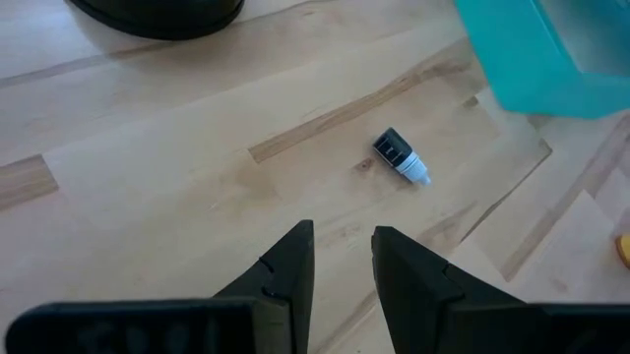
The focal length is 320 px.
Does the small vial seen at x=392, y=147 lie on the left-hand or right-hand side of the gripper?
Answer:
Right.
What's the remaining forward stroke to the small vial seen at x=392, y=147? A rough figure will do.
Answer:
Approx. 121 millimeters.
